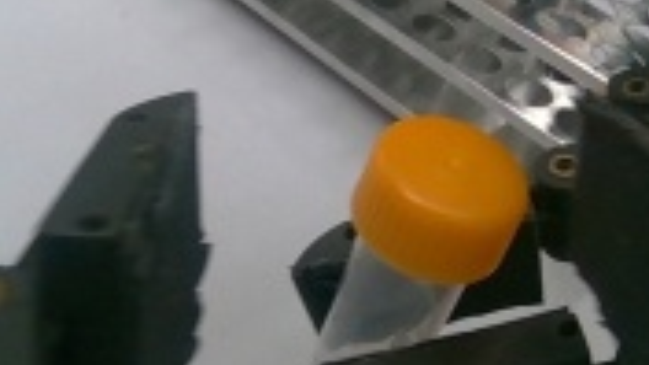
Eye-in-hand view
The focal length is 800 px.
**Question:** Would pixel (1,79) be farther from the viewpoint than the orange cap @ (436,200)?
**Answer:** Yes

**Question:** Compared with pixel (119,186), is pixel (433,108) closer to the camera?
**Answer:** No

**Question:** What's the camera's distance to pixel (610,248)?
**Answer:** ~9.3 cm

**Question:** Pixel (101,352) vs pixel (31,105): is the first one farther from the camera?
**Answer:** No

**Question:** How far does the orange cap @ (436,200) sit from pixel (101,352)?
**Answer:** ~4.5 cm

